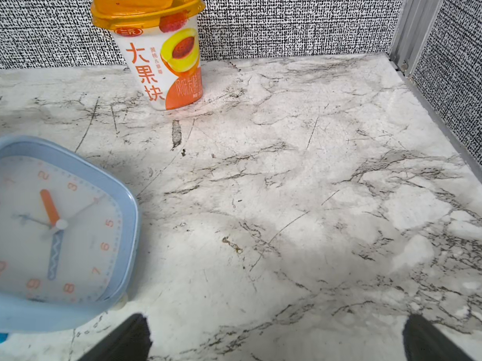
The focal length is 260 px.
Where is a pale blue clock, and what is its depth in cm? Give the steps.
Pixel: (28, 231)
Endpoints: (25, 136), (25, 332)
Apparent span = 332 - 136 = 196 px
Actual span ~ 9.5 cm
Distance from the camera = focal length * actual span / apparent span = 260 * 9.5 / 196 = 12.6 cm
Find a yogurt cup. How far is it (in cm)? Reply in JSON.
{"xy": [155, 35], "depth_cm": 24.0}
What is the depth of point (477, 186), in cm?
24.3
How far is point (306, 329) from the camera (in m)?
0.17
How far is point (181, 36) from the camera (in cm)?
25.4
